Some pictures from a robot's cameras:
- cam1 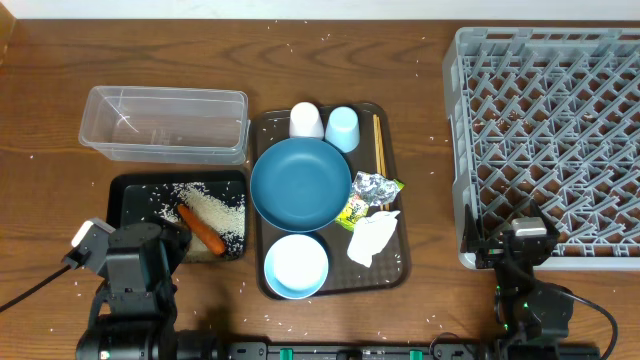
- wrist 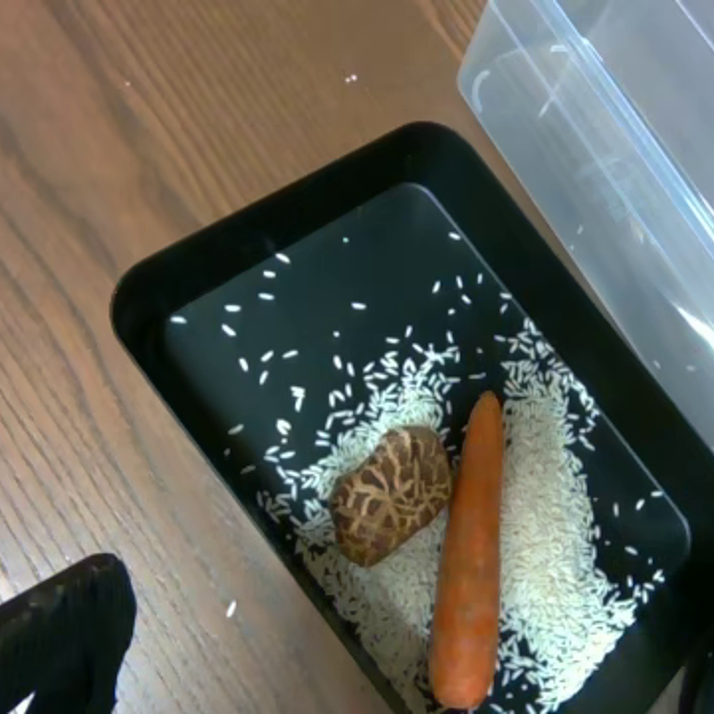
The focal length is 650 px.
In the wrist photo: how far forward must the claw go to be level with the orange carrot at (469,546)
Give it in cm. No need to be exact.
14

